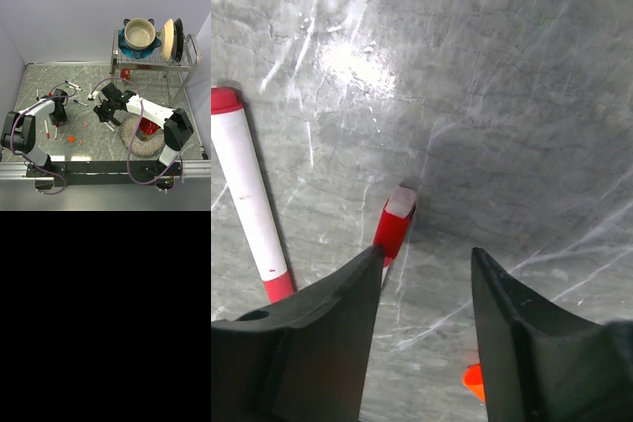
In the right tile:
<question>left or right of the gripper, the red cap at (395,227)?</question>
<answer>Left</answer>
